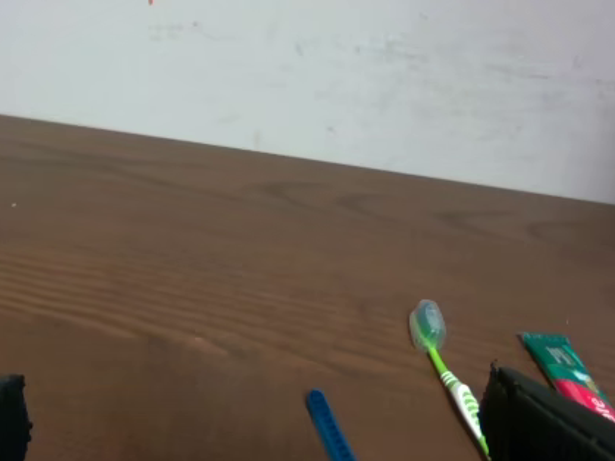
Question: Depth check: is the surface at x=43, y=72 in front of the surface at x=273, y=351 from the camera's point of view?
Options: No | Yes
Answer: No

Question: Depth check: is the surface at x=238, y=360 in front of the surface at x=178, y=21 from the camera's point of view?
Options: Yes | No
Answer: Yes

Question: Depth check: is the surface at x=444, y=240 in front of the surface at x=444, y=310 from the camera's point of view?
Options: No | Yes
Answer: No

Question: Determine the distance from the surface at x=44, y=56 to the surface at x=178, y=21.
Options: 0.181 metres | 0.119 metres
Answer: 0.181 metres

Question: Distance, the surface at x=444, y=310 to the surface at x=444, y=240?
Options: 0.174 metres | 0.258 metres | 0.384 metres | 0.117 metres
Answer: 0.117 metres

